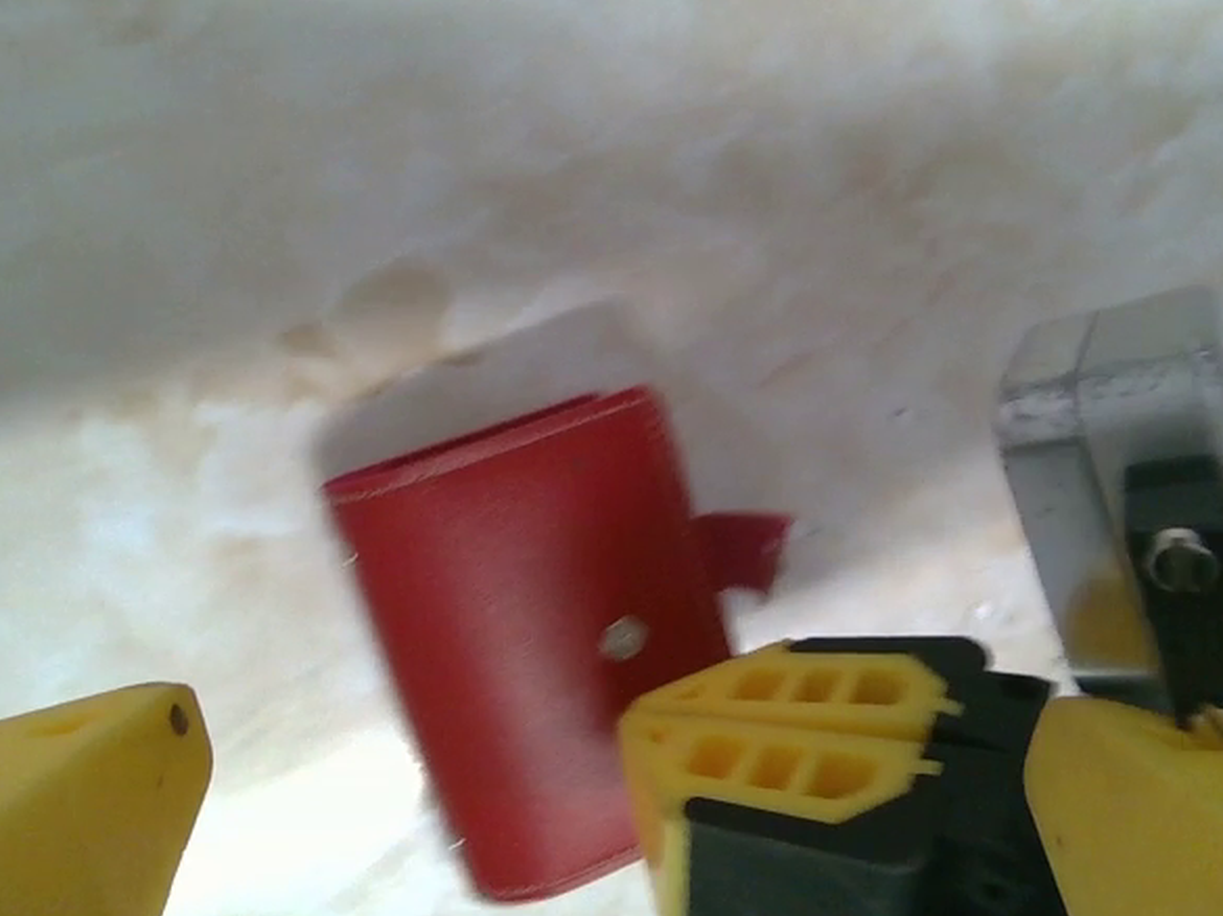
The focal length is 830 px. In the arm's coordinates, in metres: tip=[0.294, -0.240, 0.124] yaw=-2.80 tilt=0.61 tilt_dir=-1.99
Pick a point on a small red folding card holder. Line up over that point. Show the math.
Small red folding card holder: at (542, 576)
Spot straight below the gripper: (429, 580)
Offset right in the picture ≈ 0.024 m
Offset up in the picture ≈ 0.000 m
Picture right, in the arm's axes = (cos(yaw), sin(yaw)) = (cos(-2.80), sin(-2.80)) = (-0.942, -0.335)
Picture up, in the arm's axes = (-sin(yaw), cos(yaw)) = (0.335, -0.942)
Move = offset right × picture right + offset up × picture up = 0.024 × (-0.942, -0.335) + 0.000 × (0.335, -0.942) = (-0.023, -0.008) m
New position = tip + move = (0.294, -0.240) + (-0.023, -0.008) = (0.271, -0.248) m
Distance to move = √((-0.023)² + (-0.008)²) = 0.024 m
Already lined up (within 0.02 m)? 0.024 ≥ 0.02, so no
